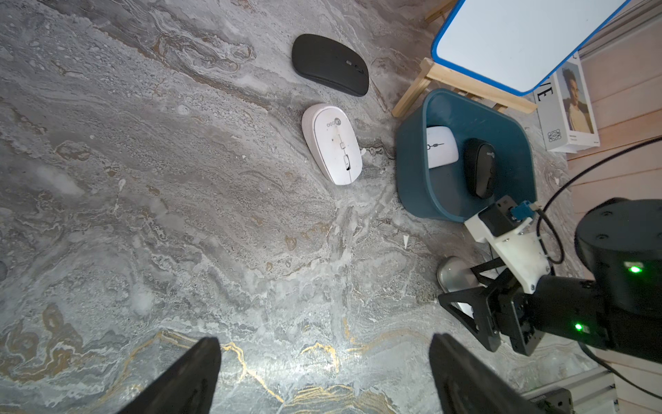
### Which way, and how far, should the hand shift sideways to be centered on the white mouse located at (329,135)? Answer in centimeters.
Right 0.5 cm

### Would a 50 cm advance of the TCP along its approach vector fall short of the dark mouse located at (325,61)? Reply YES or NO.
NO

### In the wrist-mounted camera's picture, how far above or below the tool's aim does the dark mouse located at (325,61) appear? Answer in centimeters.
Up 11.3 cm

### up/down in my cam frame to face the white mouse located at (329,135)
Up

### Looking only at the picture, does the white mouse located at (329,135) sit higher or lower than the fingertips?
Higher

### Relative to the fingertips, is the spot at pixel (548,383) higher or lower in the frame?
Lower

